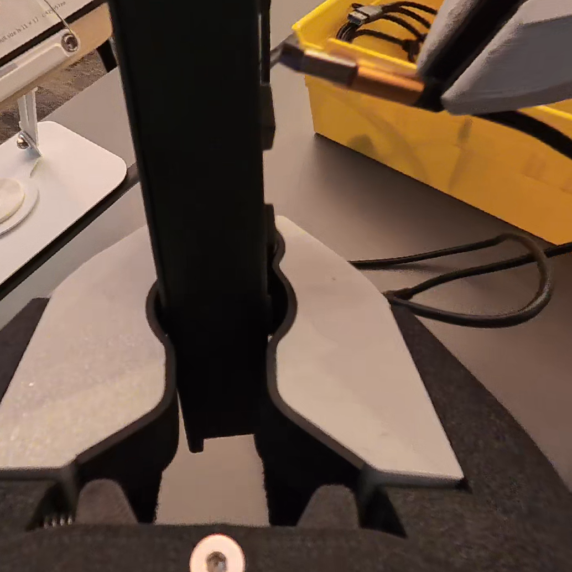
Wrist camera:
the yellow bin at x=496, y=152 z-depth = 30 centimetres
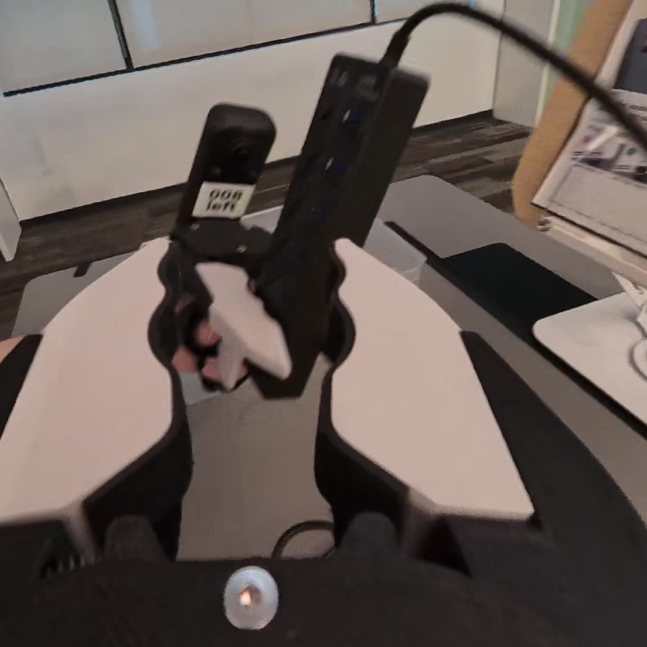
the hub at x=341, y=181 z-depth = 20 centimetres
